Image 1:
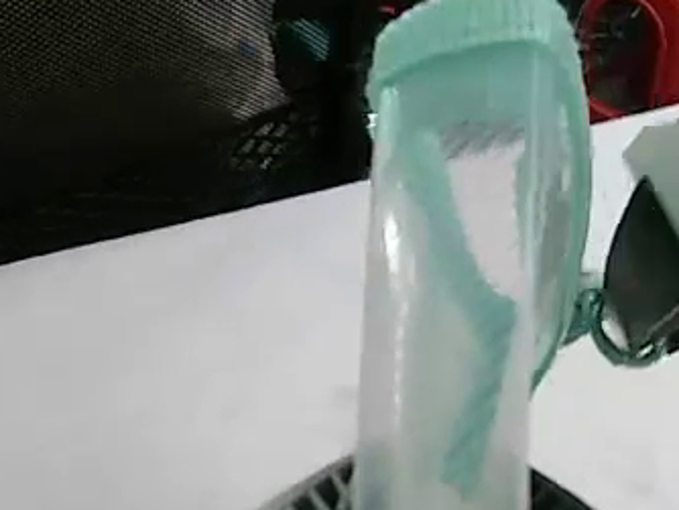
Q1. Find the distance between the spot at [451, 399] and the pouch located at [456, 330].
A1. Looks like 10 millimeters.

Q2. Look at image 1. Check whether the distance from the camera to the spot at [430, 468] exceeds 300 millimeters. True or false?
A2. false

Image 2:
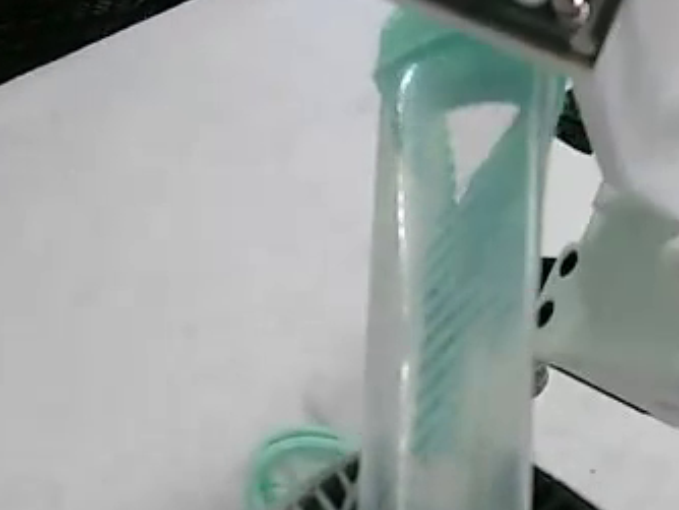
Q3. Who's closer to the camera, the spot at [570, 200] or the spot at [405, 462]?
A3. I'd say the spot at [405, 462].

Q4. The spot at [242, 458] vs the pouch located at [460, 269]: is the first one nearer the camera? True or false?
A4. false

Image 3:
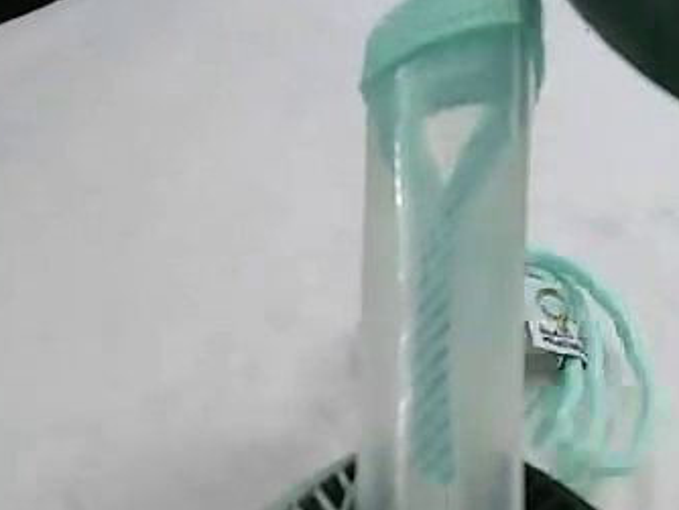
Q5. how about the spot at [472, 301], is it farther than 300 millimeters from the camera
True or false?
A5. false

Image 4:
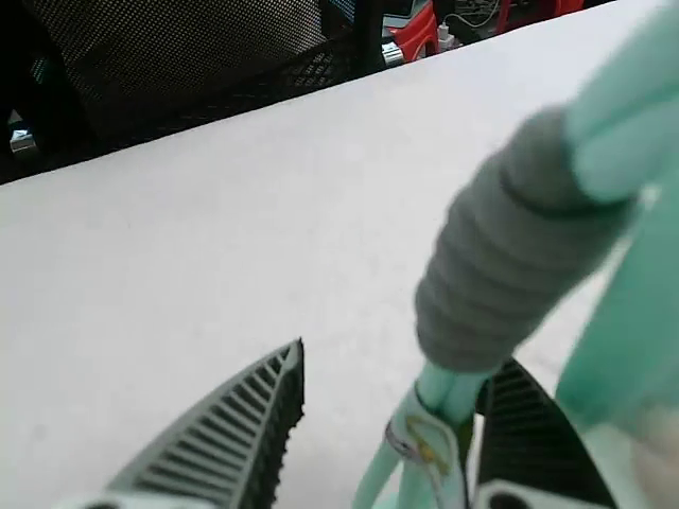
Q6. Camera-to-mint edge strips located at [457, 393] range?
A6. Close to 98 millimeters.

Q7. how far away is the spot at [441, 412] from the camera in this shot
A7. Around 102 millimeters.

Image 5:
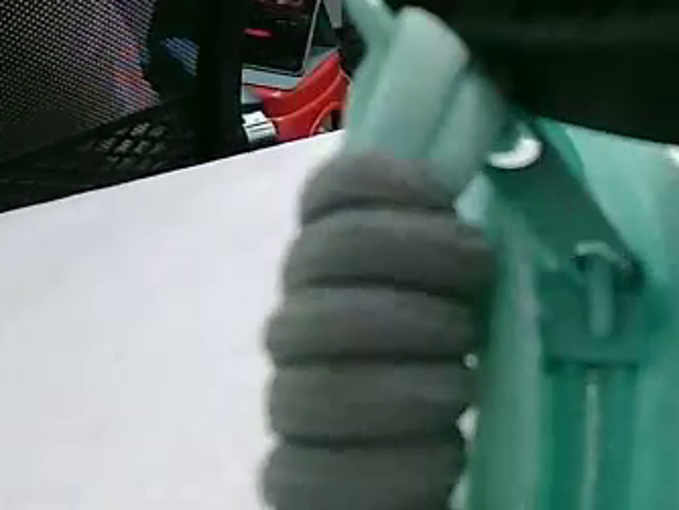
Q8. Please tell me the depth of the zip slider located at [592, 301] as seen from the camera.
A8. Estimated at 80 millimeters.

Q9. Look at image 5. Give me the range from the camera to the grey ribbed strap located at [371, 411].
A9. Its depth is about 68 millimeters.

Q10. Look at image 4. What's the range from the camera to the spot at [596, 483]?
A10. Around 77 millimeters.

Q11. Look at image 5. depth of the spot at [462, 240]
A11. 71 millimeters from the camera.

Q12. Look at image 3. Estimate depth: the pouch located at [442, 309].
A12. Around 117 millimeters.

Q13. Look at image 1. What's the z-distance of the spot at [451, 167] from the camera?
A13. Depth: 143 millimeters.

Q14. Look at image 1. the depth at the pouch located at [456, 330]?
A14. Approximately 137 millimeters.

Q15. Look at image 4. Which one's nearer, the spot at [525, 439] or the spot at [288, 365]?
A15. the spot at [525, 439]

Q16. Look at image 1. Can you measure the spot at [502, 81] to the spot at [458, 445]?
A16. It comes to 56 millimeters.

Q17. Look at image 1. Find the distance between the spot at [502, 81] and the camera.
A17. It's roughly 141 millimeters from the lens.

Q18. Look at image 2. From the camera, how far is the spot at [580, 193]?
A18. I'd say 336 millimeters.

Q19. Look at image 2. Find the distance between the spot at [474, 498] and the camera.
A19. Roughly 110 millimeters.

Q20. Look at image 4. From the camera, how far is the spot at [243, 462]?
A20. 86 millimeters.

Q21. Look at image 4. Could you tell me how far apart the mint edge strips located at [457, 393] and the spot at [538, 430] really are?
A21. ~16 millimeters

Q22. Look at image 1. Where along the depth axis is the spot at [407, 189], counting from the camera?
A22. Somewhere near 146 millimeters.

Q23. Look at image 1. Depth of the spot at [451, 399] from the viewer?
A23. I'd estimate 134 millimeters.

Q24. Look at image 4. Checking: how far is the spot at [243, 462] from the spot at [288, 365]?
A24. That's roughly 30 millimeters.

